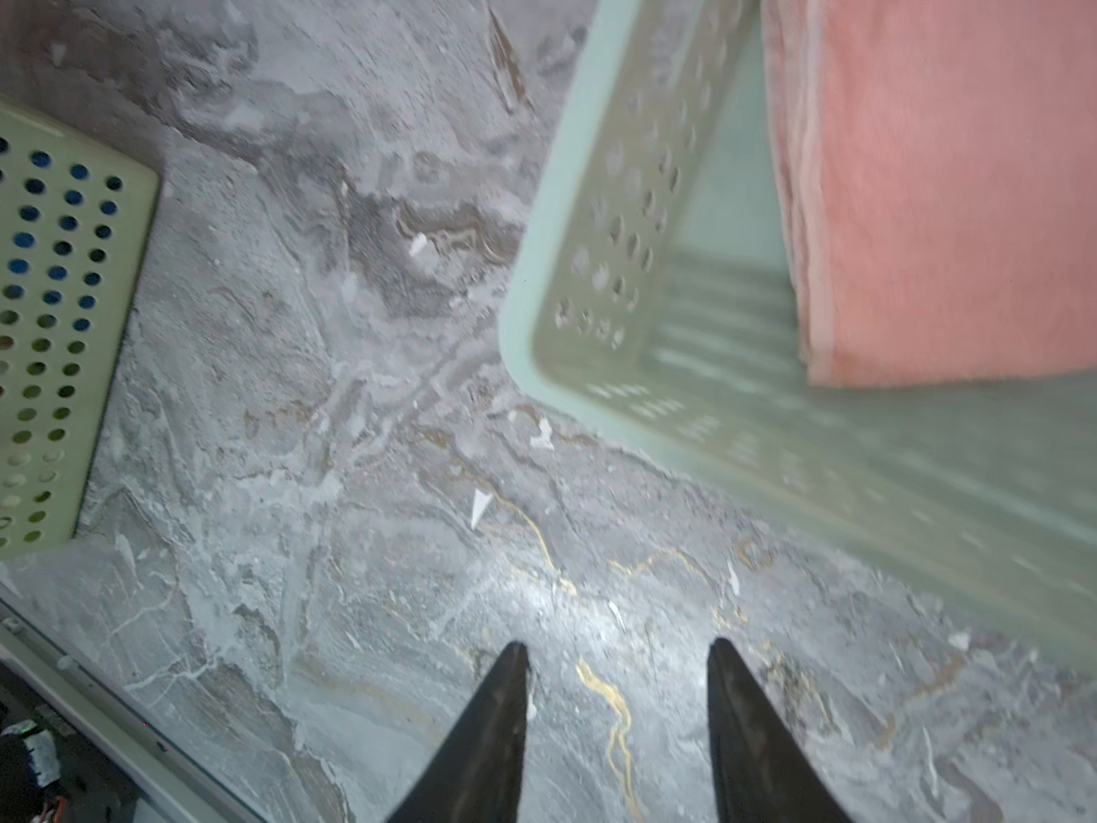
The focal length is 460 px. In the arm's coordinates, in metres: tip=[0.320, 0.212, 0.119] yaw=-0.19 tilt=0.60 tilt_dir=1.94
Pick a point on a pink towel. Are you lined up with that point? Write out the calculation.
Pink towel: pixel (1043, 164)
Going straight down, the gripper lands at: (697, 538)
Gap right in the picture ≈ 0.110 m
Gap up in the picture ≈ 0.121 m
Picture right, in the arm's axes = (cos(yaw), sin(yaw)) = (cos(-0.19), sin(-0.19)) = (0.982, -0.189)
Picture up, in the arm's axes = (-sin(yaw), cos(yaw)) = (0.189, 0.982)
Move = gap right × picture right + gap up × picture up = 0.110 × (0.982, -0.189) + 0.121 × (0.189, 0.982) = (0.131, 0.098) m
New position = tip + move = (0.320, 0.212) + (0.131, 0.098) = (0.451, 0.310) m
Length of the move = √(0.131² + 0.098²) = 0.164 m
Lined up (within 0.02 m)? 0.164 ≥ 0.02, so no
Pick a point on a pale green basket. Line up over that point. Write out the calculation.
Pale green basket: pixel (106, 207)
Going straight down, the gripper lands at: (697, 538)
Gap right in the picture ≈ -0.365 m
Gap up in the picture ≈ 0.172 m
Picture right, in the arm's axes = (cos(yaw), sin(yaw)) = (cos(-0.19), sin(-0.19)) = (0.982, -0.189)
Picture up, in the arm's axes = (-sin(yaw), cos(yaw)) = (0.189, 0.982)
Move = gap right × picture right + gap up × picture up = -0.365 × (0.982, -0.189) + 0.172 × (0.189, 0.982) = (-0.326, 0.238) m
New position = tip + move = (0.320, 0.212) + (-0.326, 0.238) = (-0.006, 0.450) m
Length of the move = √((-0.326)² + 0.238²) = 0.404 m
Lined up to begin with (within 0.02 m)? 0.404 ≥ 0.02, so no
